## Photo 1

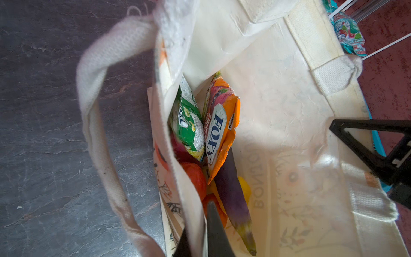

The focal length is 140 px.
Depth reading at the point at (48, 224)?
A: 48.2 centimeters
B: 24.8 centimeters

B: 24.8 centimeters

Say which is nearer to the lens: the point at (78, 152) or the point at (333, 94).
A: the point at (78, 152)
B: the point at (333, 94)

B: the point at (333, 94)

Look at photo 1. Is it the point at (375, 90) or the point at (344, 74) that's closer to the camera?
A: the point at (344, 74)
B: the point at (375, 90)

A: the point at (344, 74)

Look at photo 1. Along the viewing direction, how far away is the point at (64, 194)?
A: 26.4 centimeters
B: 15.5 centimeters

A: 26.4 centimeters

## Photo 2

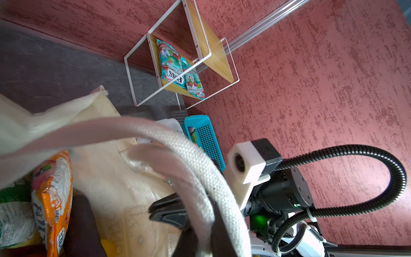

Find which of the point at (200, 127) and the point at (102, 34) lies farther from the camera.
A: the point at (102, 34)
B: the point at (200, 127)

B: the point at (200, 127)

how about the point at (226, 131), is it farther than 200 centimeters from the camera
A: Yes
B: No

B: No

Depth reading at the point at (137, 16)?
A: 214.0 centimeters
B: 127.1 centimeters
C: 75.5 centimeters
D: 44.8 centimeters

D: 44.8 centimeters

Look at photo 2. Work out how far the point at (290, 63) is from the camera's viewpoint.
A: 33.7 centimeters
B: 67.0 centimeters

B: 67.0 centimeters

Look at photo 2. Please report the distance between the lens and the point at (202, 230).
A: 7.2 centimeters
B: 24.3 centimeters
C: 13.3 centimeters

A: 7.2 centimeters

